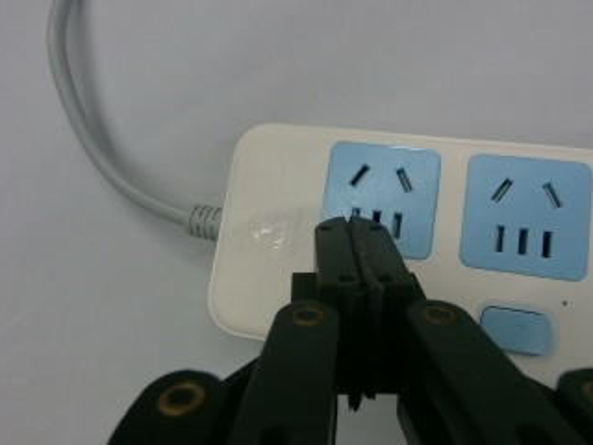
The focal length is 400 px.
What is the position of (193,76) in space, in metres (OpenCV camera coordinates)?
(-0.046, -0.065, 0.182)

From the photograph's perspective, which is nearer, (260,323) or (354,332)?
(354,332)

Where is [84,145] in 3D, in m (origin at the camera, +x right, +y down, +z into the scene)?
(-0.088, -0.032, 0.171)

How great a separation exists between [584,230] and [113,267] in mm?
172

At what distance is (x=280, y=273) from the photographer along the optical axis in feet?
0.417

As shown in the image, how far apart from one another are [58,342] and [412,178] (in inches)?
6.26

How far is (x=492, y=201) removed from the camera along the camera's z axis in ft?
0.380

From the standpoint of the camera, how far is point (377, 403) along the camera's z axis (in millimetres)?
139

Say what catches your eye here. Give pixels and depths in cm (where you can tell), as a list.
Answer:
- white power strip (280, 195): 13.2 cm
- grey cord (84, 139)

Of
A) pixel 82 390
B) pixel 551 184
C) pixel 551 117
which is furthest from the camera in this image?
pixel 82 390

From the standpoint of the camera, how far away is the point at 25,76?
0.204 m

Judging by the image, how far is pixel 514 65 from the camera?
152 mm

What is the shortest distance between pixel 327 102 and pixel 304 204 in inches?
2.30

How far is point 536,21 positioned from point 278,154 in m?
0.117

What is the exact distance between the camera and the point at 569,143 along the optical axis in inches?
5.63

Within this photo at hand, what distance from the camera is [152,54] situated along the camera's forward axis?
18.9cm

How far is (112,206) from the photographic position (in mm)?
180

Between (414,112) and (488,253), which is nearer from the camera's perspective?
(488,253)
